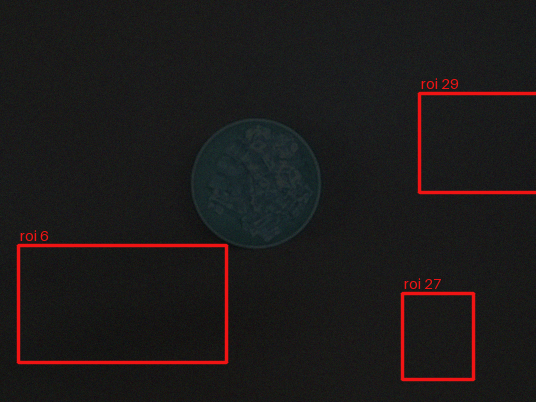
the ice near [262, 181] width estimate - 10 centimeters.
